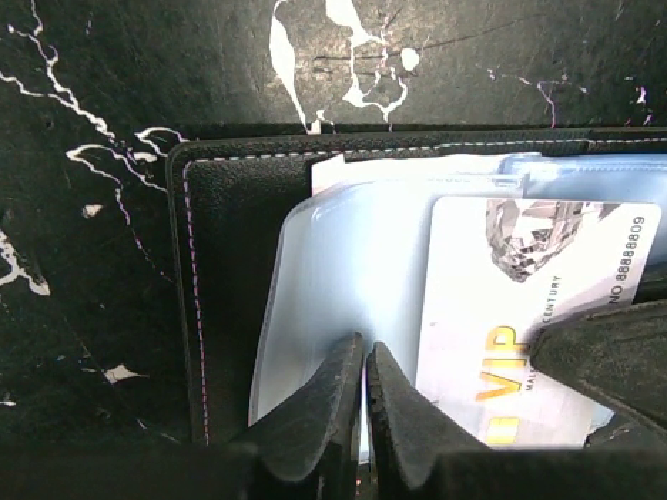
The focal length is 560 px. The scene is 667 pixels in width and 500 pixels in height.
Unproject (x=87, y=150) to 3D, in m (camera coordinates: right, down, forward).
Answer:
(-0.047, -0.019, 0.110)

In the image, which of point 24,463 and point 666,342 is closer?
point 24,463

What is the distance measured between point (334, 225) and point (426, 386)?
0.057 m

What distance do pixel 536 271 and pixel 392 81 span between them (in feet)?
0.194

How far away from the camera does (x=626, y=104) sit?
14.0 cm

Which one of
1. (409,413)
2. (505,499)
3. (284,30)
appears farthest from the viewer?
(284,30)

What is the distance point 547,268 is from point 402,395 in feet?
0.202

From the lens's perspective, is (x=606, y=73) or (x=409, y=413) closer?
(x=409, y=413)

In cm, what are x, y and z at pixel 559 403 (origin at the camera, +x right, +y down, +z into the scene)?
(6.8, 4.6, 16.1)

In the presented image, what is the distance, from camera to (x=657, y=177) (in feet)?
0.467

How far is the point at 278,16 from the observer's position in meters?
0.108

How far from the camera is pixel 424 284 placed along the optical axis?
14.0cm

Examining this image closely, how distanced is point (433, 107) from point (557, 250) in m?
0.047

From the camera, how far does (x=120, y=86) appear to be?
0.106 metres

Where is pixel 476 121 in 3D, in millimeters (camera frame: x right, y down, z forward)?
(34, -30, 130)

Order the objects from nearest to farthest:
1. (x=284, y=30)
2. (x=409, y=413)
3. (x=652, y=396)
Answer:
(x=409, y=413) → (x=284, y=30) → (x=652, y=396)

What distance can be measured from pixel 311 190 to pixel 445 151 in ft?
0.106

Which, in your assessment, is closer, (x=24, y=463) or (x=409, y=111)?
(x=24, y=463)

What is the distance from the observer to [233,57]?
0.109 meters

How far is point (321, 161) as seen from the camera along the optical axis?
0.402 feet

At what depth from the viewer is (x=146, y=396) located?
14.1 cm

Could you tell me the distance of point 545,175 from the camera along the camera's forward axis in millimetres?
135
